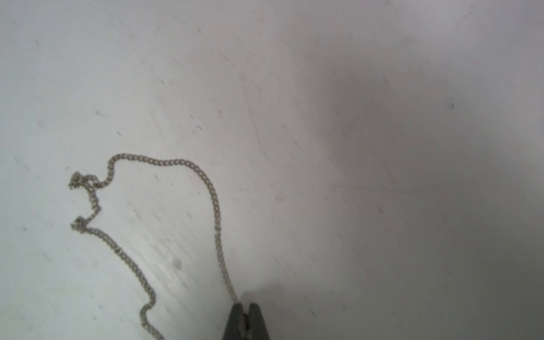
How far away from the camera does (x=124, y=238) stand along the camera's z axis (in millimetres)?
92

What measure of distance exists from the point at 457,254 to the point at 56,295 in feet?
0.513

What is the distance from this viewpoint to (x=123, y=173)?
9.3cm

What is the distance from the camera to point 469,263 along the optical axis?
0.107 m

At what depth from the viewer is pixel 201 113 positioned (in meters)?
0.098

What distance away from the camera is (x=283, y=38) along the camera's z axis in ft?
0.338

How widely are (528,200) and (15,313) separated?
204 mm

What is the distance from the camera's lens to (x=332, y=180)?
102 mm

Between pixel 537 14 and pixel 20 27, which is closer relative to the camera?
pixel 20 27

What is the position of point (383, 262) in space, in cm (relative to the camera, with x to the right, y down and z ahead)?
(4.2, 3.3, 10.3)

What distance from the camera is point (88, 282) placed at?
89mm

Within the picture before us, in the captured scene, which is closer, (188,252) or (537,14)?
(188,252)

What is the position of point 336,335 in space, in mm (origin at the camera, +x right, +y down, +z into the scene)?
(24, 59, 99)

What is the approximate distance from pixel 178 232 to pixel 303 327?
0.059m

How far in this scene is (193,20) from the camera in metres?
0.099

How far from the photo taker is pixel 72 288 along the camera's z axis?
88 millimetres

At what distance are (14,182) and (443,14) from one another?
0.599 ft

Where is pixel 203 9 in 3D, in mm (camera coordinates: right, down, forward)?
(-29, -61, 100)

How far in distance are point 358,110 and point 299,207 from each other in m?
0.043

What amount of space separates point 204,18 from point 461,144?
0.367ft
